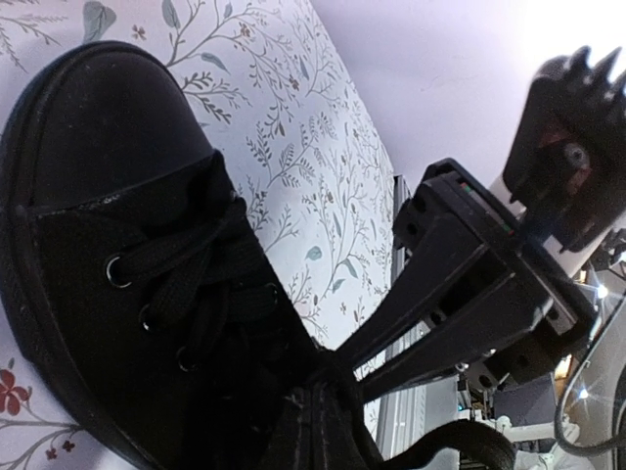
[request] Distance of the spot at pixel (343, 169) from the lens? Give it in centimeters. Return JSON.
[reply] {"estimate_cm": 35.7}
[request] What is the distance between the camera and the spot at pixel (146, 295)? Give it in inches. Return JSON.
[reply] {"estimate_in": 3.0}
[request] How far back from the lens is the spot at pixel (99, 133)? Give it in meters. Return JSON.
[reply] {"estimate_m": 0.071}
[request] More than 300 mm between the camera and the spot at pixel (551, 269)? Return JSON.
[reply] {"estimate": false}
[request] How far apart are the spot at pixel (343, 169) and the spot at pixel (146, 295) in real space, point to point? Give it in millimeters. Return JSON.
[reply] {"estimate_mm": 303}
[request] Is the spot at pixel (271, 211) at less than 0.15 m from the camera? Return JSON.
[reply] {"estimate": false}
